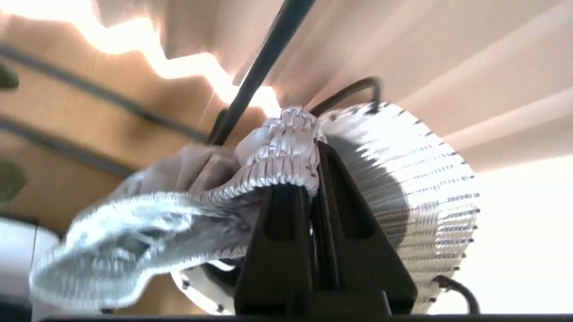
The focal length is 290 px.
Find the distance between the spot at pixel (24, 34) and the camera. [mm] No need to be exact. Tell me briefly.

Looks like 648 mm.

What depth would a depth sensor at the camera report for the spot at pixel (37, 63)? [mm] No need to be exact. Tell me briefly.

Depth: 649 mm.

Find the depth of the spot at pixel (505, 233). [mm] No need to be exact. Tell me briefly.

Roughly 747 mm from the viewpoint.

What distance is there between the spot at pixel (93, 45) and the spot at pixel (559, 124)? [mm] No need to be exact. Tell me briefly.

Roughly 1104 mm.

